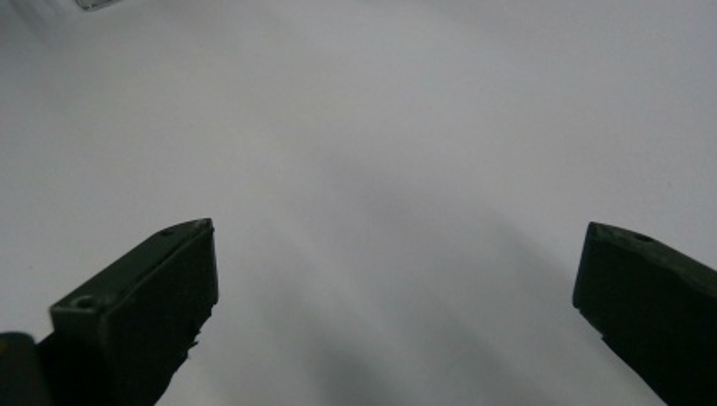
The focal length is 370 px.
Can you tell how far the spot at (x=572, y=70) is from the camera? (Unit: millimeters)
200

Which has more distance from the camera: the spot at (x=137, y=34) or the spot at (x=169, y=315)?
spot at (x=137, y=34)

How distant is the spot at (x=443, y=104) from the spot at (x=137, y=34)? (Unit: millimeters)
212

Based on this photo, what's the distance between the spot at (x=344, y=190) and the spot at (x=389, y=332)? (Unit: millimeters)
64

Which is more close to camera, the spot at (x=443, y=104) or the spot at (x=344, y=190)?
spot at (x=344, y=190)

From the camera's point of view, is the spot at (x=389, y=332) more than 300 millimetres away?
no

How far back from the lens is the spot at (x=467, y=41)? (Unit: millimeters)
221

